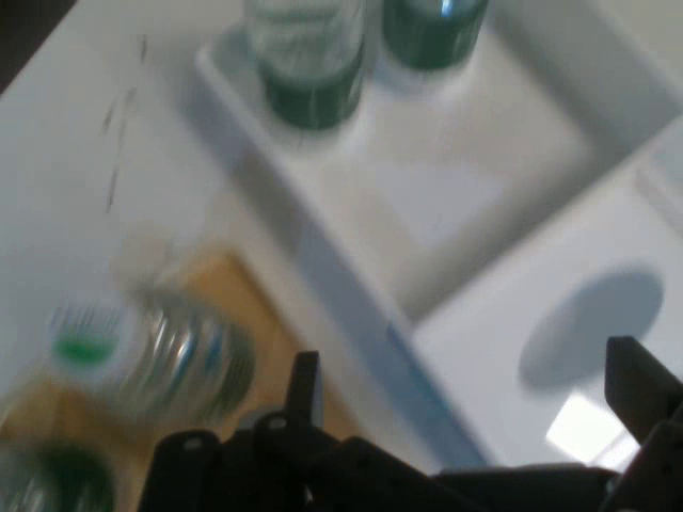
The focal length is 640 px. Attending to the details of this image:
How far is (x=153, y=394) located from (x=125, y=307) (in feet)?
0.143

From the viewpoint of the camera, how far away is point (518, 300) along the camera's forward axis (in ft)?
1.106

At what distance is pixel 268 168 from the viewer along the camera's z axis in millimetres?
436

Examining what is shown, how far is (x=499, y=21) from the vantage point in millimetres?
453

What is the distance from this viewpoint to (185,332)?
25.9 centimetres

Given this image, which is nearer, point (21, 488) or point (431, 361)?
point (21, 488)

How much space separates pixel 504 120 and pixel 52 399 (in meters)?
0.341

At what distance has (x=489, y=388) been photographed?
330mm

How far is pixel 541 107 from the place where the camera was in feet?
1.439

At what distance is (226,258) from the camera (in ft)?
1.376

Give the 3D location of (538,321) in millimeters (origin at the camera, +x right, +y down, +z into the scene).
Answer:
(102, 35, 336)

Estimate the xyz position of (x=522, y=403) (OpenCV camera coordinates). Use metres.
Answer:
(0.091, 0.076, 0.330)

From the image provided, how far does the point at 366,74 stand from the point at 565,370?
9.36 inches

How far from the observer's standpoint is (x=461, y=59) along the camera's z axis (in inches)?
15.71

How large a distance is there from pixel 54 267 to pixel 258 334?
5.57 inches

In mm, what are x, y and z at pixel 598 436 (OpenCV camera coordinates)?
(129, 92, 329)

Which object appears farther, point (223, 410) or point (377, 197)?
point (377, 197)

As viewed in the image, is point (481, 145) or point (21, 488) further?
point (481, 145)

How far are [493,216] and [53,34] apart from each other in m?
0.332

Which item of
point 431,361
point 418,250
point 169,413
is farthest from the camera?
point 418,250

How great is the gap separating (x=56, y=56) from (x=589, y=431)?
41.8 cm

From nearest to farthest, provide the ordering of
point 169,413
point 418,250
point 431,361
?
point 169,413 < point 431,361 < point 418,250

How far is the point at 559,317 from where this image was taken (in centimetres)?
33.6
